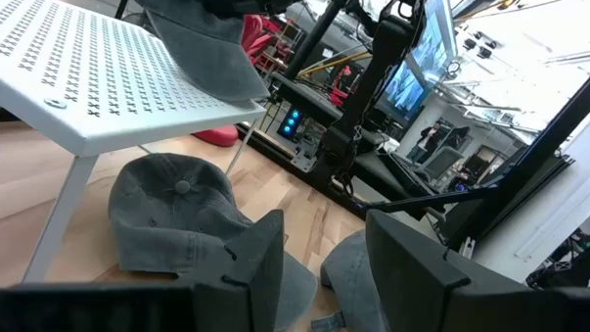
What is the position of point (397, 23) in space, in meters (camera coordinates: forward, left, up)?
(0.606, -0.198, 0.273)

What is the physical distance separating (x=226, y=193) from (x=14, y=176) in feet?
0.723

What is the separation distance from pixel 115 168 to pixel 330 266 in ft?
1.033

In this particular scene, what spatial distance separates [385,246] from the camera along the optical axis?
8.7 centimetres

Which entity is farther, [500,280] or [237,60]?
[237,60]

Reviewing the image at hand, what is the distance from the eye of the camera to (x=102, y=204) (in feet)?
1.132

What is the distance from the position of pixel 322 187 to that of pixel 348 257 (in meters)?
0.378

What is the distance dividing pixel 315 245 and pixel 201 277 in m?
0.504

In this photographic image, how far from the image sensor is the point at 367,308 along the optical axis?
0.374 metres

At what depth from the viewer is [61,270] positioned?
25.0cm

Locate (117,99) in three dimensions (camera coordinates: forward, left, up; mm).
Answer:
(227, 127, 48)

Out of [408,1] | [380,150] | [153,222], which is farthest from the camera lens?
[380,150]

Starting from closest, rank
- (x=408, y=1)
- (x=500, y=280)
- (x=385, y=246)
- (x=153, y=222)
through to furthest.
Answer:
(x=500, y=280) < (x=385, y=246) < (x=153, y=222) < (x=408, y=1)

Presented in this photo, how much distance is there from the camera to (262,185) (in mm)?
645

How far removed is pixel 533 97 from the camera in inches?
153.28

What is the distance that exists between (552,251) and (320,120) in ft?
8.209

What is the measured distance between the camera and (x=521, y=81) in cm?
397.7

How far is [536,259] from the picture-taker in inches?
98.58

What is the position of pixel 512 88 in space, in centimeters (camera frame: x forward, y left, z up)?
(402.8, -279.7, 99.5)

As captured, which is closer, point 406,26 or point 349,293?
point 349,293

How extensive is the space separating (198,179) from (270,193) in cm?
24.1

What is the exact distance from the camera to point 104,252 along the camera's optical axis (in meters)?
0.286
